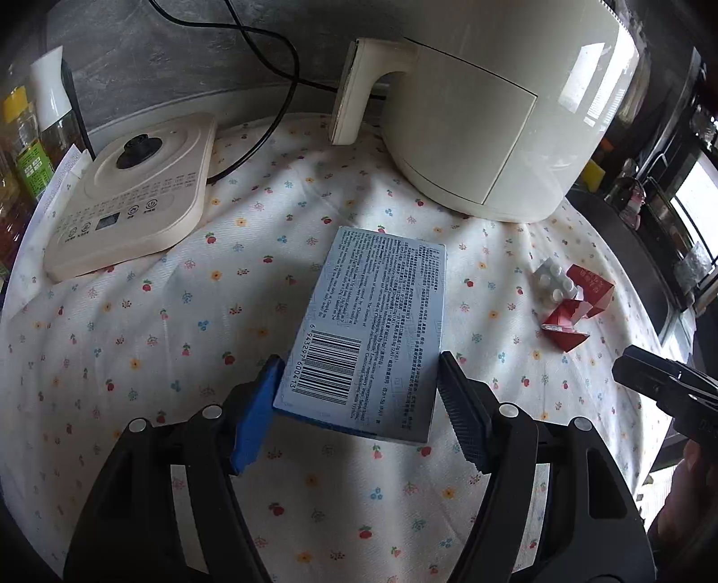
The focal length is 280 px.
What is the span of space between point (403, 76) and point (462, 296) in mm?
200

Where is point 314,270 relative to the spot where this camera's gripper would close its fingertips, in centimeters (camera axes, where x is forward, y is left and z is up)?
(5.0, 2.9, 4.6)

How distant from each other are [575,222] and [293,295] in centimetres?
34.9

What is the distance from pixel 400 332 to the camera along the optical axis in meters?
0.119

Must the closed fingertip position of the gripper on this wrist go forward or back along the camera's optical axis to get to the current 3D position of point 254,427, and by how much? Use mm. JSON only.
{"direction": "back", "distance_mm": 54}

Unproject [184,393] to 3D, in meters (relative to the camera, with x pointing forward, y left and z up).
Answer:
(0.124, 0.097, -0.059)

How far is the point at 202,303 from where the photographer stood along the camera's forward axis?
15.3 cm

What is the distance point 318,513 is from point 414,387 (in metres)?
0.083

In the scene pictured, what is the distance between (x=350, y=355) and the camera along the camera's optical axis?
112 millimetres

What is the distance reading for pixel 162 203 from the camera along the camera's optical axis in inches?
6.40

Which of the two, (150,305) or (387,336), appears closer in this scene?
(387,336)

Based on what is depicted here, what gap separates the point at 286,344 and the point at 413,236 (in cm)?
12.8

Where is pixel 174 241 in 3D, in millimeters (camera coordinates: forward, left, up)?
(160, 128, 32)

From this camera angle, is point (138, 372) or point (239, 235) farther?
point (239, 235)

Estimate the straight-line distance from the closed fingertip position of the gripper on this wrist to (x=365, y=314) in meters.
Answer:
0.024

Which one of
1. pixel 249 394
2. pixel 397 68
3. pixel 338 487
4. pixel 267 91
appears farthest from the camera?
pixel 267 91

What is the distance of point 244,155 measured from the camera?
0.218 metres

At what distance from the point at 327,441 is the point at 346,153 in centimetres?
25.2

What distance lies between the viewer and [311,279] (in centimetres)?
17.5

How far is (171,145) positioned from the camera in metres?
0.208

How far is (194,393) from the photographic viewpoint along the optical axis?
0.125 metres

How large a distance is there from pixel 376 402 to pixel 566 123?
0.773 feet

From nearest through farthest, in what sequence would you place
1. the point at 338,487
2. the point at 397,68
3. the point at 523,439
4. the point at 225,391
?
1. the point at 523,439
2. the point at 338,487
3. the point at 225,391
4. the point at 397,68

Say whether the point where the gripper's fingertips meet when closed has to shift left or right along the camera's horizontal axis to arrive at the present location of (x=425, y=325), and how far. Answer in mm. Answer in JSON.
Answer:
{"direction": "right", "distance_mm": 31}

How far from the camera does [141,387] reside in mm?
117

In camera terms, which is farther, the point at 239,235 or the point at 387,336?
the point at 239,235

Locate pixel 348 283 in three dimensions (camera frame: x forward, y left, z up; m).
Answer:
(0.133, 0.005, 0.002)
